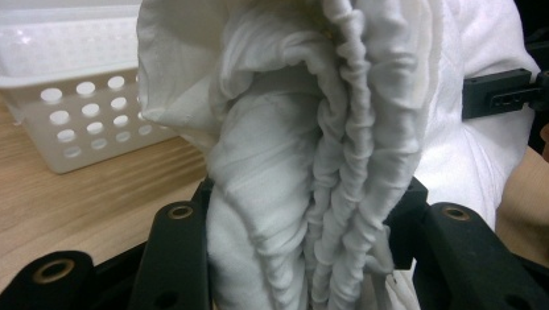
Operator: dist pixel 312,93 to pixel 170,52 (inches)?
Robot: 1.9 inches
Operator: Tell me the distance from the camera to pixel 170,52. [inches]
Robot: 3.6 inches
Operator: Which one is less deep in the scene, pixel 217,207 or pixel 24,60?
Robot: pixel 217,207
Operator: For this image, determine the depth of pixel 27,211. [inches]
Robot: 6.5 inches
Operator: Based on this photo, what's the distance between pixel 28,96 and pixel 24,60 (inches)?
Robot: 5.8 inches
